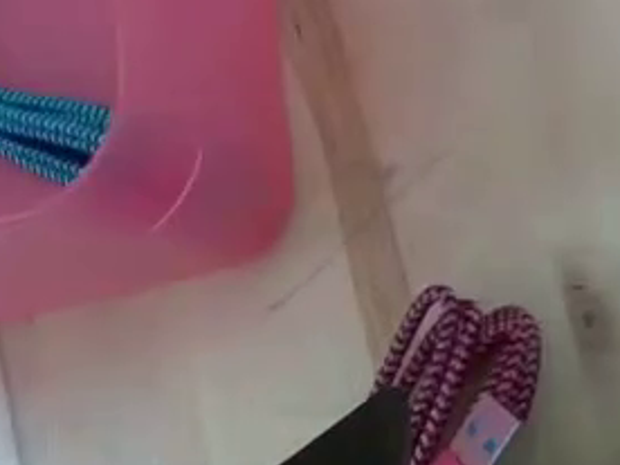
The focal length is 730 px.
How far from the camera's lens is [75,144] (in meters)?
0.192

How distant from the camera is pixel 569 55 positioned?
15.9 cm

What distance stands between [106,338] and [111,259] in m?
0.043

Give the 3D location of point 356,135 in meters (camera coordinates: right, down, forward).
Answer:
(0.012, -0.023, 0.179)

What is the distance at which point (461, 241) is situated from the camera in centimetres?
16.0

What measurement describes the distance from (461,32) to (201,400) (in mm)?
108

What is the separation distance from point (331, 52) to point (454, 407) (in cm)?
9.5

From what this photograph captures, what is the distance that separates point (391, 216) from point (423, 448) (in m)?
0.057

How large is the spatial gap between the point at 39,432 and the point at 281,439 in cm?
6.9

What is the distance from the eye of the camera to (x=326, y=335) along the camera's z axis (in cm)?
17.0

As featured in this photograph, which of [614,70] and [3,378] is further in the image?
[3,378]

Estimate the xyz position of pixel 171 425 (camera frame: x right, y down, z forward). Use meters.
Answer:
(-0.032, 0.047, 0.183)

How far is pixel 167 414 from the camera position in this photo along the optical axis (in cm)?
18.4

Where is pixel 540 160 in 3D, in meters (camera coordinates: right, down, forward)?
(0.051, -0.016, 0.157)

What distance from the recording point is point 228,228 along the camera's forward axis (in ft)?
0.539

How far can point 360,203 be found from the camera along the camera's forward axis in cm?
17.4

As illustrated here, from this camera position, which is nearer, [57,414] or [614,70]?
[614,70]

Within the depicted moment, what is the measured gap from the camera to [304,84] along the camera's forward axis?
0.189 meters

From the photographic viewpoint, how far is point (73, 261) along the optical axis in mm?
160

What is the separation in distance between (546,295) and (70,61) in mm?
149
